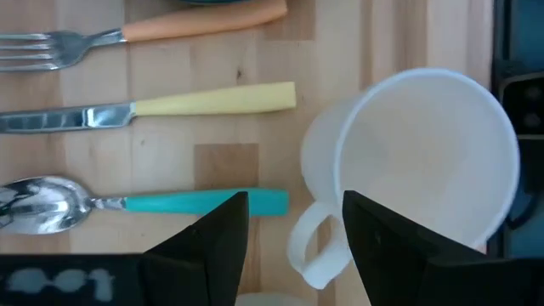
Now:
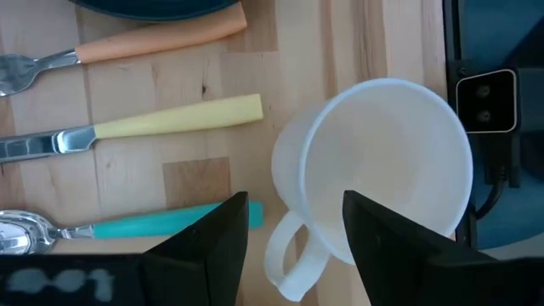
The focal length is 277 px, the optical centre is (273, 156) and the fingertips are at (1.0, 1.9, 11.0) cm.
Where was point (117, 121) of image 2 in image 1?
[154, 99]
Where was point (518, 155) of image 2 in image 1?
out of view
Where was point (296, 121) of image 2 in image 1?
[328, 112]
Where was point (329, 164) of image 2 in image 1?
[360, 158]
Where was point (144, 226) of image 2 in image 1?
[171, 204]
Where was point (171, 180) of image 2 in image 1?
[200, 162]
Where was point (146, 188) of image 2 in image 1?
[176, 167]
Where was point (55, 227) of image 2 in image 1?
[91, 196]
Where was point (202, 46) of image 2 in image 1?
[241, 31]
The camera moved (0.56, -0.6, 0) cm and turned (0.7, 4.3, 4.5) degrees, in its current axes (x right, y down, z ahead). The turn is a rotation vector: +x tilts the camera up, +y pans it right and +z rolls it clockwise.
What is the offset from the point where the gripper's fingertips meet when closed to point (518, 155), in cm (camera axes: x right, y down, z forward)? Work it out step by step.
In image 1: out of view, so can't triangulate
Estimated depth ~ 19.4 cm
Right of the camera ~ 17.4 cm
Down from the camera ~ 0.0 cm
Offset = (right, down, depth) - fingertips = (17.4, 0.0, 19.4) - (1.0, 1.9, 11.0) = (16.4, -1.9, 8.4) cm
Would the fingertips close on that exact spot? no
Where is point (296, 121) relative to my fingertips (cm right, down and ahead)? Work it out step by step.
In image 1: (328, 112)
Lens distortion: small
Corrected for the turn = (328, 112) rotated by (-0.7, -4.3, -4.5) degrees = (303, 113)
Parallax in y = 113 - 121 = -8 px, too small to triangulate
Estimated depth ~ 19.1 cm
Right of the camera = (x - centre x) * depth / focal length = (296 - 273) * 19.1 / 277 = 1.6 cm
Down from the camera = (y - centre y) * depth / focal length = (121 - 156) * 19.1 / 277 = -2.4 cm
Offset = (right, down, depth) - fingertips = (1.6, -2.4, 19.1) - (1.0, 1.9, 11.0) = (0.6, -4.3, 8.1) cm
Would the fingertips close on that exact spot? no
